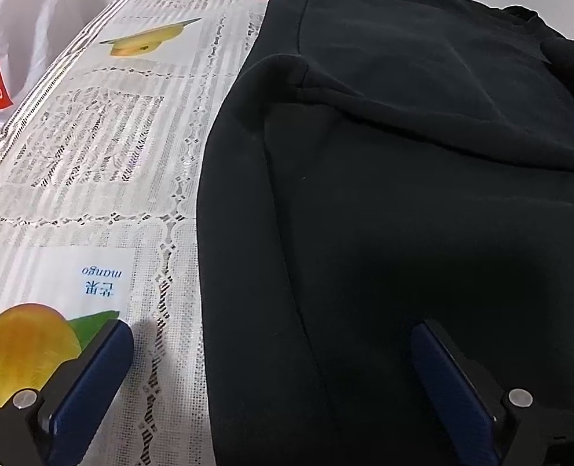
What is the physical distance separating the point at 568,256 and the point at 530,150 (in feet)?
0.247

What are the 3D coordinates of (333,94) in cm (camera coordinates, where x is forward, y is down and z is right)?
(16.0, -6.6, 2.3)

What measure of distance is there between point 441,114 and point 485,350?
0.118 metres

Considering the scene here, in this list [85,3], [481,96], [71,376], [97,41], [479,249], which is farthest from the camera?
[85,3]

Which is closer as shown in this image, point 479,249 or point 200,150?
point 479,249

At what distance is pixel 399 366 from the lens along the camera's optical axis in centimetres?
10.1

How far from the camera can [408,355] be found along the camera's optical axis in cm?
10.4

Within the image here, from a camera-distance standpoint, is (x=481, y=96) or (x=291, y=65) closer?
(x=291, y=65)

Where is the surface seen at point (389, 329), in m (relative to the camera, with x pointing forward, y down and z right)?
(0.108, 0.031, 0.033)

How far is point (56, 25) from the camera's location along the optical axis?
30.6 cm

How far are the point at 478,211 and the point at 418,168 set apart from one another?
0.110ft

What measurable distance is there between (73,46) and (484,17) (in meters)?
0.415

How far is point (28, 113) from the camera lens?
17.3cm

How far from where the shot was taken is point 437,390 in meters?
0.087

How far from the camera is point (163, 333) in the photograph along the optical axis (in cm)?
10.7

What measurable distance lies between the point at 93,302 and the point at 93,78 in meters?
0.160

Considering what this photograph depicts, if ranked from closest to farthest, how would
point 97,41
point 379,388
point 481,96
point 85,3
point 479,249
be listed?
point 379,388 → point 479,249 → point 481,96 → point 97,41 → point 85,3

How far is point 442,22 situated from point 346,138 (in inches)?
7.59

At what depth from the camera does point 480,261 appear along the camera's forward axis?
4.67 inches

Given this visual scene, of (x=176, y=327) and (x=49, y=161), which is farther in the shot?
(x=49, y=161)

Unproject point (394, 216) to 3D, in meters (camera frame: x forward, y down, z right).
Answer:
(0.132, -0.006, 0.041)

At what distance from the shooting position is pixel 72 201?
0.135 meters

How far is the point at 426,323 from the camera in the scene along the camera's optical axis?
102mm
